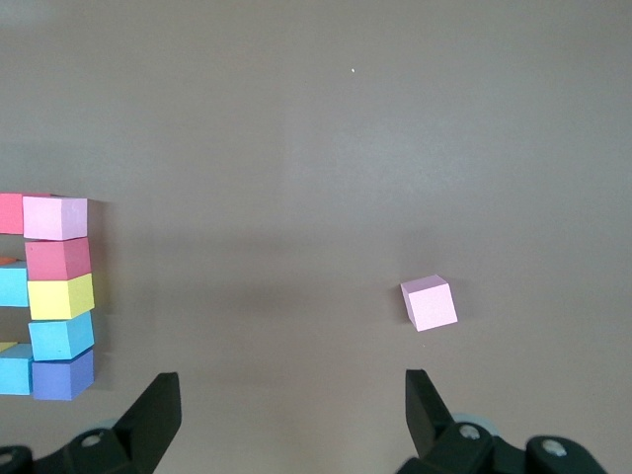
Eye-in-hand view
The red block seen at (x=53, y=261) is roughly 6 centimetres across.
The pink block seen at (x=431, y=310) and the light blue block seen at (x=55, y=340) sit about 57 centimetres from each other.
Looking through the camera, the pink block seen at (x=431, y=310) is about 56 centimetres away.
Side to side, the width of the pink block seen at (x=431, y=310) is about 7 centimetres.
